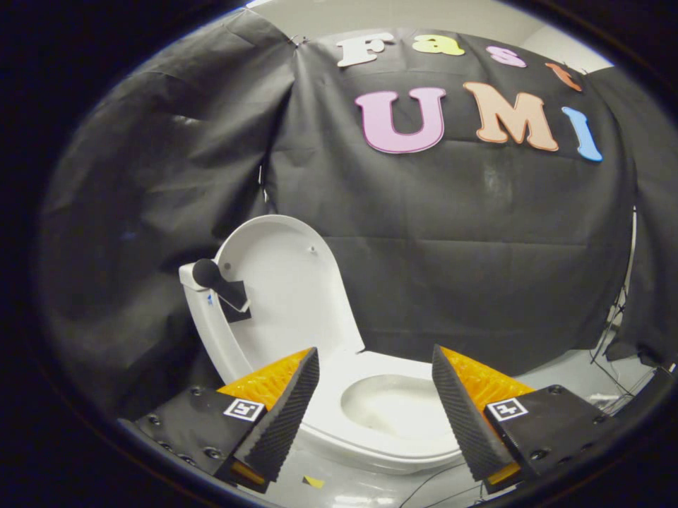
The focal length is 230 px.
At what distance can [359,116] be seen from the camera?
0.676m

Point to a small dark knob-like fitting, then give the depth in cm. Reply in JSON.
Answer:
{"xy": [218, 283], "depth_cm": 31.0}

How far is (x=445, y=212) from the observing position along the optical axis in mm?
631

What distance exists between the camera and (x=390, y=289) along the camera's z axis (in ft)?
2.394

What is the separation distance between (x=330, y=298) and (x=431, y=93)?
81.2 centimetres

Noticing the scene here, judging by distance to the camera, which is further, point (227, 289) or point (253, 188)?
point (253, 188)

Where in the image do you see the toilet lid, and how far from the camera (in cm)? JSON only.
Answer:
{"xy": [289, 289], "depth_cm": 49.6}

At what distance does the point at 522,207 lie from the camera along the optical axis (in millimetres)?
538

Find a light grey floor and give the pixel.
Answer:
[377, 487]

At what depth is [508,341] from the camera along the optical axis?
0.608m

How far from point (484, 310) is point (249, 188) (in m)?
0.908

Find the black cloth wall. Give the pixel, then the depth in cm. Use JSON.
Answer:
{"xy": [476, 261], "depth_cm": 61.6}

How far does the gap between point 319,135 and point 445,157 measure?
0.445 meters

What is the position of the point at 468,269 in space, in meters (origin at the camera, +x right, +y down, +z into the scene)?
(0.394, 0.054, 0.629)

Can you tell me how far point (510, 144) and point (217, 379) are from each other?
1.192 metres

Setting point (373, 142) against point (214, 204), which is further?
point (373, 142)

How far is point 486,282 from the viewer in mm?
613

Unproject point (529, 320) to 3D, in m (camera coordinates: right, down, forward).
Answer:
(0.649, 0.267, 0.571)

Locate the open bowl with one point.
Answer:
(388, 406)

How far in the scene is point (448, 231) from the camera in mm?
635

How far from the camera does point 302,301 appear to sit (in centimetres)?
52.0

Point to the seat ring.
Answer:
[331,416]
